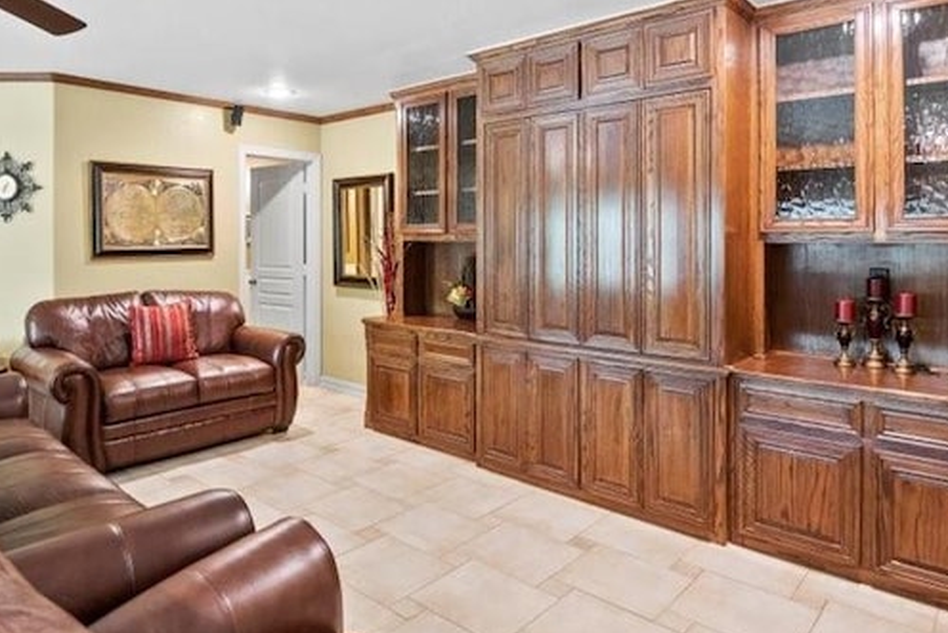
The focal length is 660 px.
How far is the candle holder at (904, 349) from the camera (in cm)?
280.7
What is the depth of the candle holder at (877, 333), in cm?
286.5
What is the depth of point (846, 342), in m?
2.924
